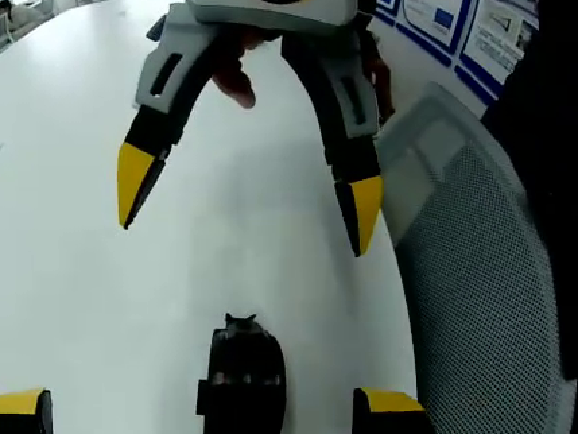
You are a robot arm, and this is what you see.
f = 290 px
how much farther is pixel (x=134, y=80) compared to pixel (x=127, y=400)
Give it in centimeters. Just the number.
27.2
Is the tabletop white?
Yes, it is white.
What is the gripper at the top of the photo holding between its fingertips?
Nothing
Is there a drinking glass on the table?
No, there is no drinking glass on the table.
